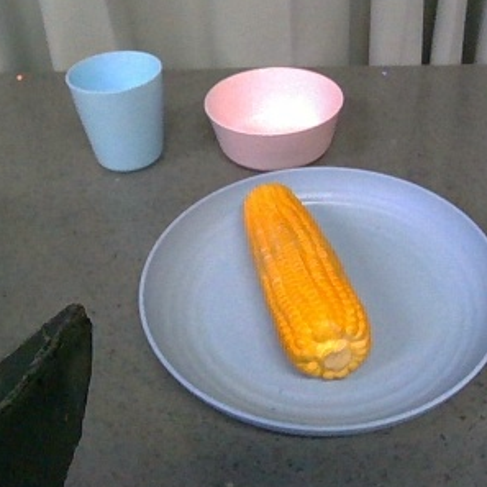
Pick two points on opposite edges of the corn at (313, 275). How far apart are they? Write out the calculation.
True size ≈ 4.9 cm
Endpoints: (266, 299), (339, 262)
Apparent size = √((339 − 266)² + (299 − 262)²) = 82 px
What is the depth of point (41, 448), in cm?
8.3
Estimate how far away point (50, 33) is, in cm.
69.8
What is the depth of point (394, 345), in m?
0.39
